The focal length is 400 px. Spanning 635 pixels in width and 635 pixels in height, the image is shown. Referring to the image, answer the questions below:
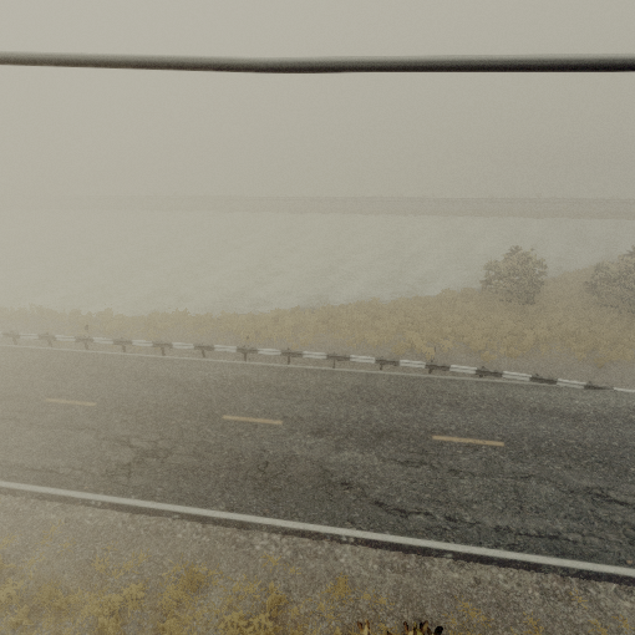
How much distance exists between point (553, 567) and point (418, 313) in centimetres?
1303

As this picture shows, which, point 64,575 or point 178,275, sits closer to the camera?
point 64,575

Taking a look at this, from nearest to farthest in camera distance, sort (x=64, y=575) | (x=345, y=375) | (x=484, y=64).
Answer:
(x=484, y=64) → (x=64, y=575) → (x=345, y=375)

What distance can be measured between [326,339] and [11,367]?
48.0 ft

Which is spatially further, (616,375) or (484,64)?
(616,375)

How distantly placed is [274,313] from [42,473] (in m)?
12.7

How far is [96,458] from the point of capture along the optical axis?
13082 millimetres

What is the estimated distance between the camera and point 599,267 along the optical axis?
76.3 ft

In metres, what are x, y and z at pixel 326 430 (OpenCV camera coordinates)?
(0.28, 3.86, 14.33)

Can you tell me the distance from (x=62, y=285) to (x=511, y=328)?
94.8 feet

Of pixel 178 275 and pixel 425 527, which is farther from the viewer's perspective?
pixel 178 275

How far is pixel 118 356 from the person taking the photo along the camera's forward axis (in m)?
18.3

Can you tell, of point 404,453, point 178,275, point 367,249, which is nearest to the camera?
point 404,453

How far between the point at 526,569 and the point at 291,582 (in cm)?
576

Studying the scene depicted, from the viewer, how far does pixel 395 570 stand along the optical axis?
10632mm

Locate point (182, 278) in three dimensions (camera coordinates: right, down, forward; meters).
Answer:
(-9.98, -2.97, 28.50)

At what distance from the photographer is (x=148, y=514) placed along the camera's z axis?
11.6 meters

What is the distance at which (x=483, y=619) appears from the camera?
9.77 metres

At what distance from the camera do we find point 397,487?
1245 cm

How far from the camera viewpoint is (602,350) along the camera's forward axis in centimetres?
1944
